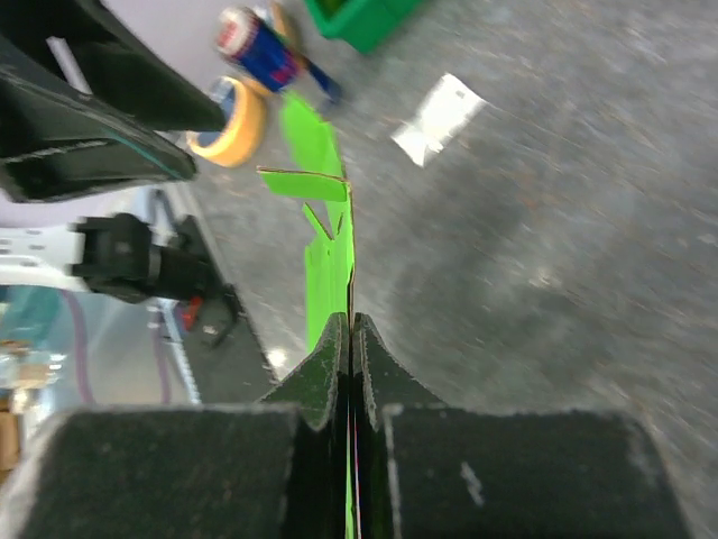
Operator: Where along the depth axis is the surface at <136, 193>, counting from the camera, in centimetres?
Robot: 73 centimetres
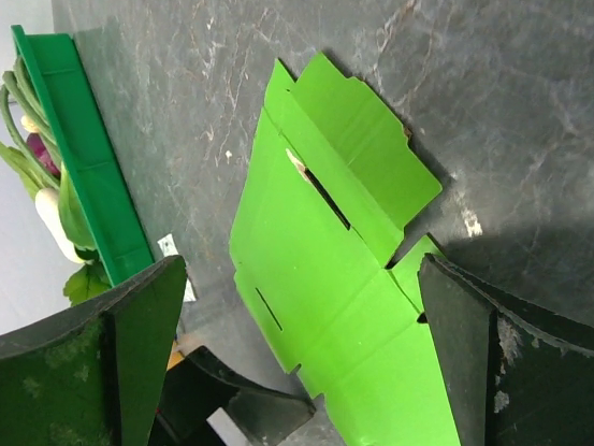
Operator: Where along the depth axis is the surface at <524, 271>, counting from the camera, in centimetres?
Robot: 12 centimetres
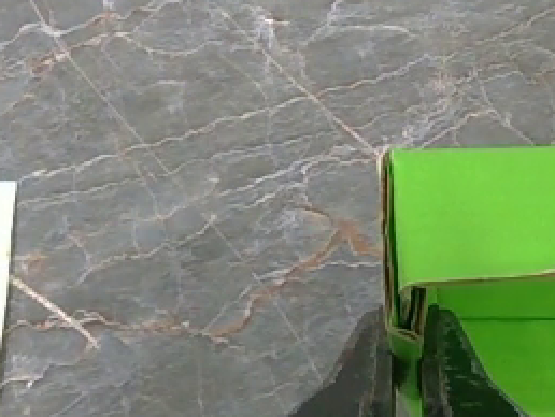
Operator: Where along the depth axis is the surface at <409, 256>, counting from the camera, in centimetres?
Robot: 11 centimetres
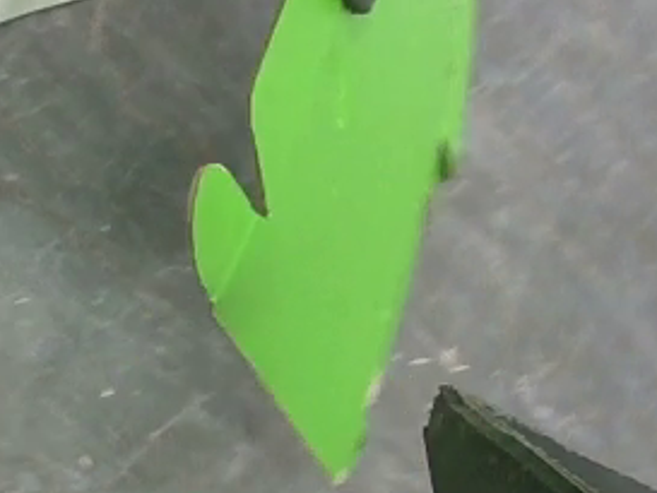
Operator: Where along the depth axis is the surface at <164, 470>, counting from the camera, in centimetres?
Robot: 33 centimetres
